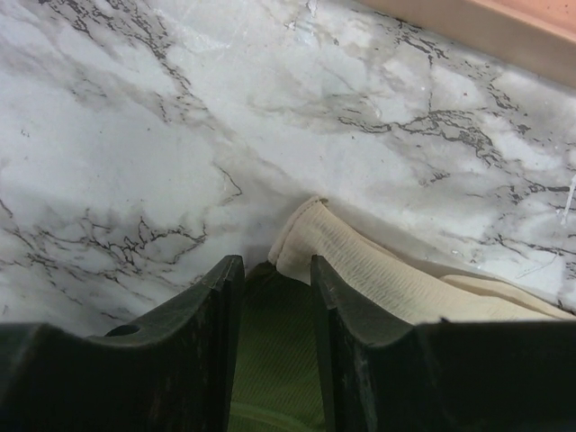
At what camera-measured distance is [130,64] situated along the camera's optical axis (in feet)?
0.445

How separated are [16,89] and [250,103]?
0.095 m

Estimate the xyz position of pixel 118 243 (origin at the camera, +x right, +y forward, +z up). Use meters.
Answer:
(-0.080, 0.163, -0.012)

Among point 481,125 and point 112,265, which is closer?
point 481,125

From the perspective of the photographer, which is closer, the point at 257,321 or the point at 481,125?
the point at 481,125

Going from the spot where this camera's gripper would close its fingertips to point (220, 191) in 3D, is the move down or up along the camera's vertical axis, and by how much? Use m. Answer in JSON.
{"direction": "up", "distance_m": 0.031}

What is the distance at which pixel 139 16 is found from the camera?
0.426ft

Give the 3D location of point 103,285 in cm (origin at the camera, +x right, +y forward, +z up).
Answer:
(-9.2, 17.1, -3.3)

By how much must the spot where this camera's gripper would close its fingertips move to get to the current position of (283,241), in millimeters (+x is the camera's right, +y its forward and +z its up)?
(2, 7, 9)

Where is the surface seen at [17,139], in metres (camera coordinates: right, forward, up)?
(-0.116, 0.148, 0.034)

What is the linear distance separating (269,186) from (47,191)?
3.92 inches

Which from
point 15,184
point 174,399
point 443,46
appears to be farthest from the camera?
point 15,184

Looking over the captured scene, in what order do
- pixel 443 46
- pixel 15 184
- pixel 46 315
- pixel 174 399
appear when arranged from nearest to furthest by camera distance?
pixel 174 399 < pixel 443 46 < pixel 15 184 < pixel 46 315

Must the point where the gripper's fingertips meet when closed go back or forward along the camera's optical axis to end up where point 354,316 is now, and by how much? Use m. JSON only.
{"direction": "back", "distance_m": 0.067}

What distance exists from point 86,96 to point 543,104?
0.591ft

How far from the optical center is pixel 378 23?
128mm

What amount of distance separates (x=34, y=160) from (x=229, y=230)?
0.089 meters

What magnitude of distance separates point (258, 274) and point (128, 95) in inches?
3.67

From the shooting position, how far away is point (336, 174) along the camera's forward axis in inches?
5.82

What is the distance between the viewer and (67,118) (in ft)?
0.472

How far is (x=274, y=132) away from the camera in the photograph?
0.143 meters

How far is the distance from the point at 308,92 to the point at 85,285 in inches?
5.50

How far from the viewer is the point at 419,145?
0.467 ft

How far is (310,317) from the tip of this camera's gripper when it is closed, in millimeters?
37

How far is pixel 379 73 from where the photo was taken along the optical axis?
13.4cm

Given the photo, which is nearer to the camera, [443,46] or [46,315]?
[443,46]

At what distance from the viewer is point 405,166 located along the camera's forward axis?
145mm
